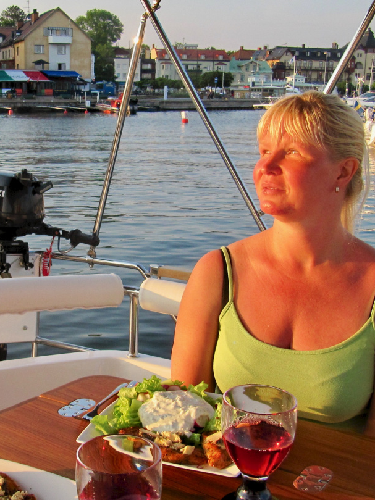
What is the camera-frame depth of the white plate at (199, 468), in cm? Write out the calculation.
Edges: (76, 440), (240, 471)
Actual size across the view ≈ 27.0 cm
Apparent size = √((240 − 76)² + (471 − 440)²) = 167 px
Focal length ≈ 660 px
Distance from the camera = focal length × actual size / apparent size = 660 × 27.0 / 167 = 106.7 cm
